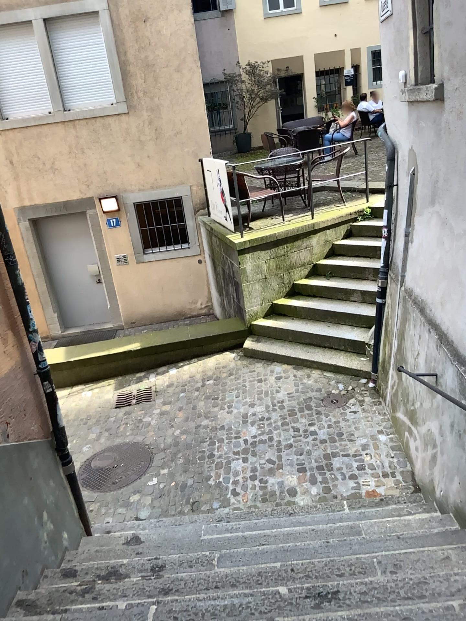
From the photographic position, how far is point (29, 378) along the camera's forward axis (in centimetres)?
325

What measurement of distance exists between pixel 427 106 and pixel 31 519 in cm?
376

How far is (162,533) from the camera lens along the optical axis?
11.9ft

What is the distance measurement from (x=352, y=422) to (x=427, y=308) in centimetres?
158

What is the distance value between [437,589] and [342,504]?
5.32ft

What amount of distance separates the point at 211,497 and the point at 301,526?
1.07m

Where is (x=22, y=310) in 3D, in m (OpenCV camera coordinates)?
(-1.37, 0.04, 3.39)

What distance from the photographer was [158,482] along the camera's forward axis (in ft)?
15.2

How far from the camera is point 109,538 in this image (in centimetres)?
366

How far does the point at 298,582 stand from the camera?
2479mm

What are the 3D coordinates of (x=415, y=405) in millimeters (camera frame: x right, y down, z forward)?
(1428, 791, 4039)

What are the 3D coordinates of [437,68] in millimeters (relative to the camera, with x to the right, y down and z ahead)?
(1322, -1522, 3342)

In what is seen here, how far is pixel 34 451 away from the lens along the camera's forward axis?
10.4ft

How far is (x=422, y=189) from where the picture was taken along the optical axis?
400cm

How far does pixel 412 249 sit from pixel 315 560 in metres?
2.55

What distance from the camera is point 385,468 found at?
4.30m

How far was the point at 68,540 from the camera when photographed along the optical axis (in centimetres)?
354
